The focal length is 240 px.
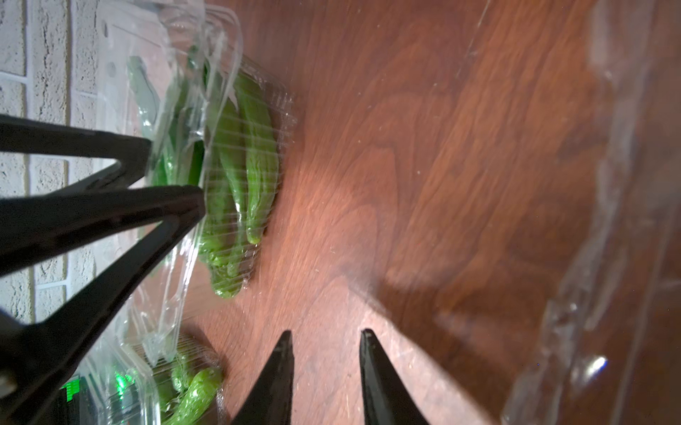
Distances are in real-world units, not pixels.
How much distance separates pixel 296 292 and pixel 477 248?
0.097 m

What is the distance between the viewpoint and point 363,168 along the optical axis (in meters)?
0.110

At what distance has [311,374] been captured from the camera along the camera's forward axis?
134 millimetres

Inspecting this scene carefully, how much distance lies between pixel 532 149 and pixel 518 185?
0.011m

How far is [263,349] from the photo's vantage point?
16.2cm

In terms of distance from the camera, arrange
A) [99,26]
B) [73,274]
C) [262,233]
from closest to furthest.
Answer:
[262,233] → [99,26] → [73,274]

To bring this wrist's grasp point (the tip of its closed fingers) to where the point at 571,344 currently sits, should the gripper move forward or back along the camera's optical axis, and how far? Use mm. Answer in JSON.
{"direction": "back", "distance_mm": 27}

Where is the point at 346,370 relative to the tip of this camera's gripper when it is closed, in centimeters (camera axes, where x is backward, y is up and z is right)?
(-2.4, -2.4, 0.6)

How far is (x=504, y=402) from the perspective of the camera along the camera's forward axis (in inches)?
3.08

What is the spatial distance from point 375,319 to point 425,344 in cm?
2.3

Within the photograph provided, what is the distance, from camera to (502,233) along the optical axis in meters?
0.078

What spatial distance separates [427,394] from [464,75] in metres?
0.112

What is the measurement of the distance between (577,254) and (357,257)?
0.242 feet

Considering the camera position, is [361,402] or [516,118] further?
[361,402]

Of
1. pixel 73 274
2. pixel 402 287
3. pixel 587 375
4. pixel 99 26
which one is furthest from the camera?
pixel 73 274

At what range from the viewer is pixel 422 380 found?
95 mm

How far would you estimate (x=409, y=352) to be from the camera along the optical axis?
9.8 cm

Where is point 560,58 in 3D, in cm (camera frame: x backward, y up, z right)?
(-6.8, 4.1, 6.5)

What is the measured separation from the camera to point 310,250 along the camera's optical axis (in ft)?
0.432

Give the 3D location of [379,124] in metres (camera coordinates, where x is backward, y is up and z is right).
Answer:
(-0.104, 0.035, 0.020)

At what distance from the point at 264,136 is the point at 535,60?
0.120 meters

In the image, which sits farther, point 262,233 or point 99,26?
point 99,26

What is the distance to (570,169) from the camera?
0.068 metres

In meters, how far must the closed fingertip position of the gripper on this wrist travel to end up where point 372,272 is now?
0.033

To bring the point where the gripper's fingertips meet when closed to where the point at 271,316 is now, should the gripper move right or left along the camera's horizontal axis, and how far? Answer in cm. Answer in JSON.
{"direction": "left", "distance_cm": 4.0}

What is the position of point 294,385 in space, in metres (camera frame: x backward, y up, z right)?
(-0.143, -0.098, -0.023)

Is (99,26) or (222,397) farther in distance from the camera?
(99,26)
